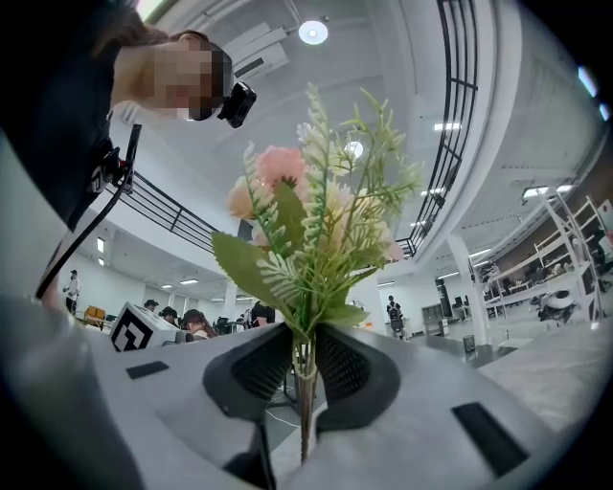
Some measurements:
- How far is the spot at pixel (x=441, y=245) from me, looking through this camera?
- ~2.74 m
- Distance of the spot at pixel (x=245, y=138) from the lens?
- ~3.62 m
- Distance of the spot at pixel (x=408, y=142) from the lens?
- ~3.16 m
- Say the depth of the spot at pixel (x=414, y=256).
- ~4.29 m
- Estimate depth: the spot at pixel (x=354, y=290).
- ~3.45 m
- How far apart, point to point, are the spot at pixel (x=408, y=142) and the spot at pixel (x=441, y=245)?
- ~3.13 m
